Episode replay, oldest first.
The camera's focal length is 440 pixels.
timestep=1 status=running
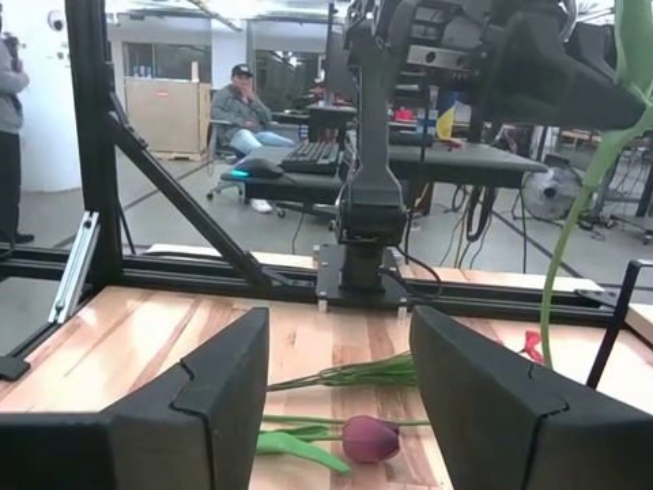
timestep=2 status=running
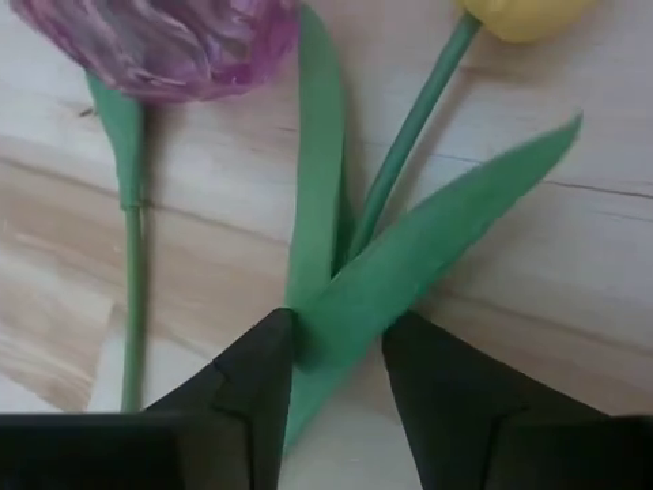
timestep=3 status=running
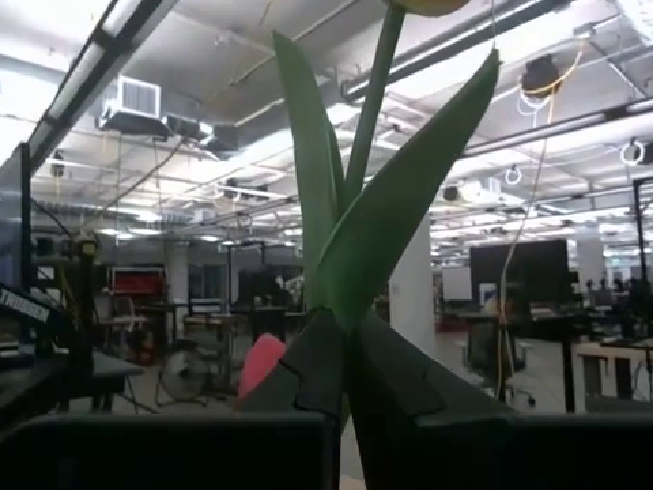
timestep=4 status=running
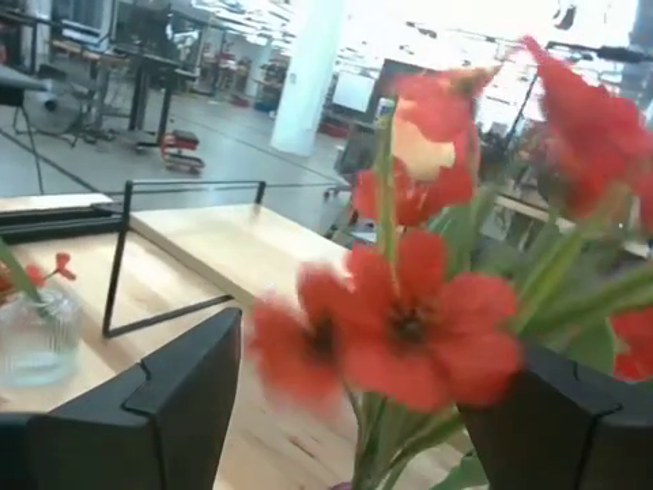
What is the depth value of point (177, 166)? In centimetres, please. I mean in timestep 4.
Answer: 418.6 cm.
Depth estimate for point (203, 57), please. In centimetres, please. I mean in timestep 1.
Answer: 460.0 cm.
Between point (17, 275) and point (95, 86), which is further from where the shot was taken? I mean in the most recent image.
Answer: Point (95, 86).
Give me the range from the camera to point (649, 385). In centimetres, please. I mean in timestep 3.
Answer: 269.9 cm.
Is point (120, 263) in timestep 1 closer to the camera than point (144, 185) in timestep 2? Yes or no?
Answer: No.
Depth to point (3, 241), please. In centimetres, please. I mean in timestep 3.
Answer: 98.0 cm.
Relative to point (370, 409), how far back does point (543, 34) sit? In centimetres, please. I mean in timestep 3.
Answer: 321.6 cm.
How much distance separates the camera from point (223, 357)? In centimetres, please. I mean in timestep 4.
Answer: 8.6 cm.
